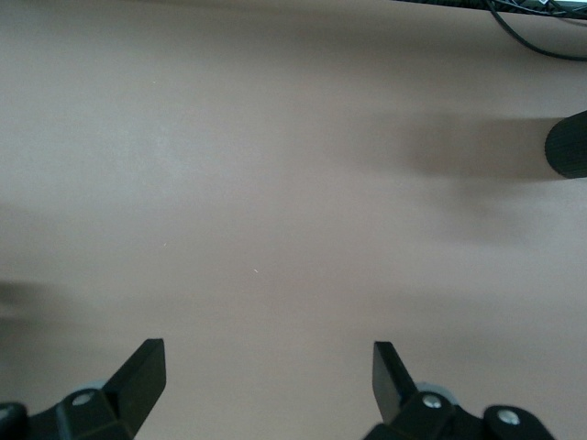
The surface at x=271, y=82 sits 552 millimeters from the camera.
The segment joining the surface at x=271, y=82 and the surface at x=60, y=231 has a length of 411 millimeters.
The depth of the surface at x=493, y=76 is 546 millimeters.
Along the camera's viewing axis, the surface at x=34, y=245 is 565 millimeters out.
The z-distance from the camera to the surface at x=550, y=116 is 547 millimeters.
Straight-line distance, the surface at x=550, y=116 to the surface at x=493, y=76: 109 millimeters.
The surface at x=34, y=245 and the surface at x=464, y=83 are 728 millimeters apart.
